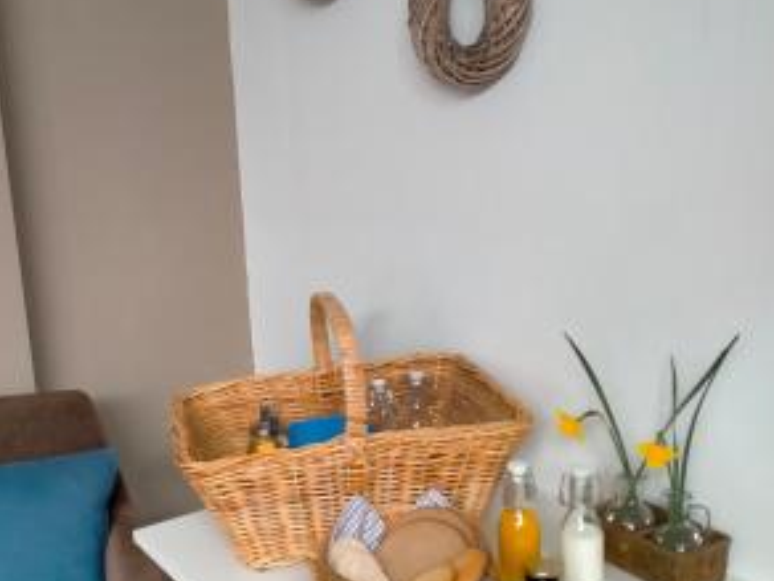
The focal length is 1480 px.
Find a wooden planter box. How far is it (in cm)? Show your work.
Pixel: (669, 561)
Edges: (605, 547), (724, 571)
Size in pixels = sqrt((724 - 605)^2 + (571 - 547)^2) = 121 px
Actual size ≈ 16.1 cm
Distance = focal length * actual size / size in pixels = 1480 * 16.1 / 121 = 196.9 cm
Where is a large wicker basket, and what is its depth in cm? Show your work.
Pixel: (345, 462)
Edges: (181, 470), (528, 415)
Size in pixels = sqrt((528 - 181)^2 + (470 - 415)^2) = 351 px
Actual size ≈ 48.9 cm
Distance = focal length * actual size / size in pixels = 1480 * 48.9 / 351 = 206.2 cm
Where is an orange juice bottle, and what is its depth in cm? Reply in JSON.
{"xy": [518, 526], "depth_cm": 200.8}
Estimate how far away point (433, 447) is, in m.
2.031
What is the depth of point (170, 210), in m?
2.985
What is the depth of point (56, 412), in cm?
268.5
